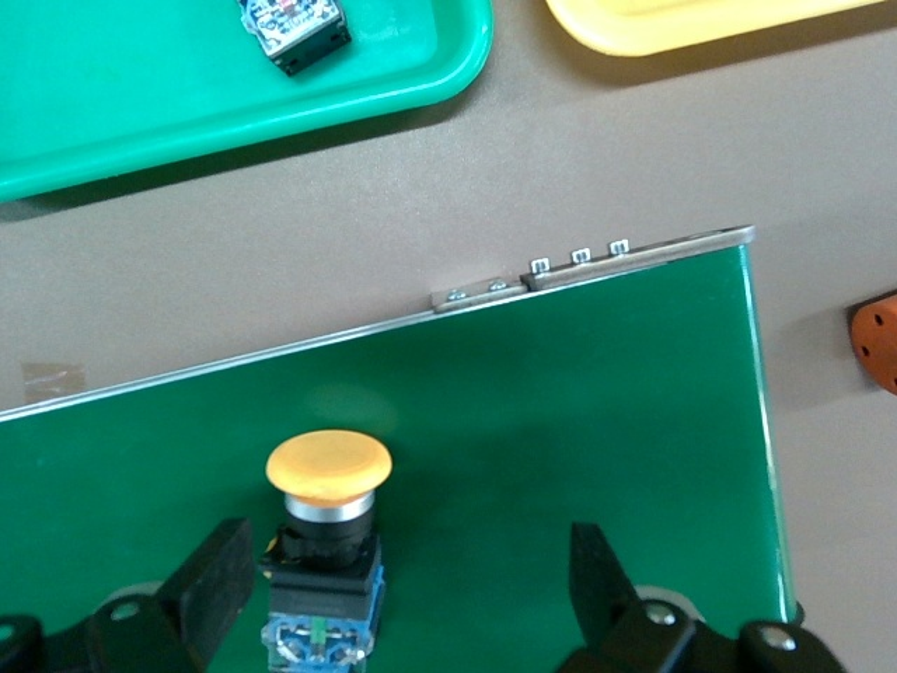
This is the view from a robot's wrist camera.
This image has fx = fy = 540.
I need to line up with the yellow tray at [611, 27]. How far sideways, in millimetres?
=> Should be 73 millimetres right.
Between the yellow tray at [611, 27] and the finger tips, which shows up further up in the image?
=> In the image, the yellow tray at [611, 27] appears further up.
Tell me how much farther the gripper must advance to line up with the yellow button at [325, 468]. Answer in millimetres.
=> 12 millimetres in the pointing direction.
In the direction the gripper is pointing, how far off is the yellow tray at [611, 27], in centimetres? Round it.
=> 6 centimetres or so.
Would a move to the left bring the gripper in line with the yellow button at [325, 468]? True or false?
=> true
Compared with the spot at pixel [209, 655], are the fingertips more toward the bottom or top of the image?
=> The fingertips are closer to the top edge than the spot at pixel [209, 655].
